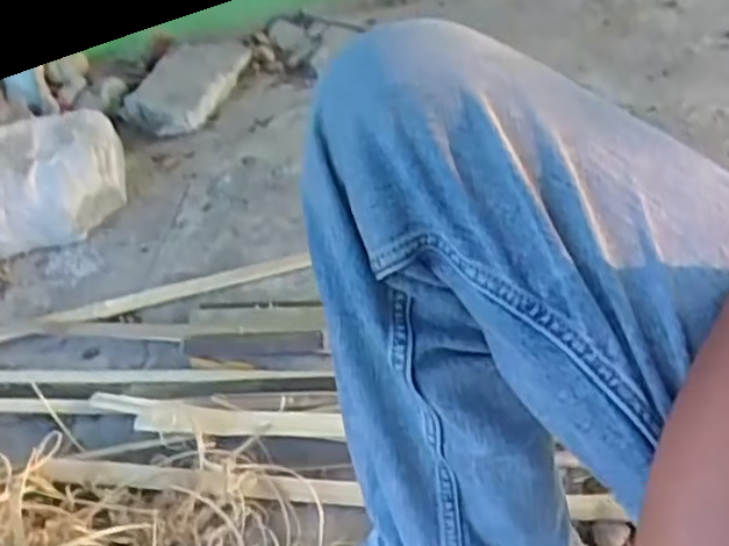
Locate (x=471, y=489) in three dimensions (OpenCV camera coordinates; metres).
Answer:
(0.065, 0.133, 0.488)

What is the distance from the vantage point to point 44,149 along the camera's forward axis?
115.7cm

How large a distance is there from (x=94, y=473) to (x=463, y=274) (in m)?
0.573

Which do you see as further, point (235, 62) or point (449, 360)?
point (235, 62)

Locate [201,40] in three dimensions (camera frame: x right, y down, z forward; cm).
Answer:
(-32.0, -45.8, 154.9)

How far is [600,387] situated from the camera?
36.5cm

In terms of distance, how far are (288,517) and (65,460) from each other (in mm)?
250

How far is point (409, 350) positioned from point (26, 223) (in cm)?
86.9

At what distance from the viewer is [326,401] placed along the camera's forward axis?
0.832 meters

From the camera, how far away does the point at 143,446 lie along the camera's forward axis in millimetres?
836

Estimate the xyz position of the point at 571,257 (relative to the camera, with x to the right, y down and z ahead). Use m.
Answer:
(0.093, -0.007, 0.360)

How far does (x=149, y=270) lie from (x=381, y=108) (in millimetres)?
748

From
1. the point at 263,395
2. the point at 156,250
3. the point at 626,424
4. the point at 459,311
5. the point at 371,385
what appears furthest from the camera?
the point at 156,250

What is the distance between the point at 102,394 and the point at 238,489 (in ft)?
0.705

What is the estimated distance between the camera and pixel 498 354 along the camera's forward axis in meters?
0.417

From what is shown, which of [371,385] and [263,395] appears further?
[263,395]

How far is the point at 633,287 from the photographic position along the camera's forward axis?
37.0cm

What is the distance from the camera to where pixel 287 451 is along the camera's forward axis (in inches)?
31.64

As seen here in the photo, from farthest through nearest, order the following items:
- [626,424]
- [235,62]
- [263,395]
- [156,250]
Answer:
[235,62]
[156,250]
[263,395]
[626,424]

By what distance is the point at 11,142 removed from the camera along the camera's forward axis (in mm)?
1159

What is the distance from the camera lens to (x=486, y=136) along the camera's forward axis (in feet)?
1.220

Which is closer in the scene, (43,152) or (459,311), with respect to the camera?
(459,311)

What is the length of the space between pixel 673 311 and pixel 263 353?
60.9 cm
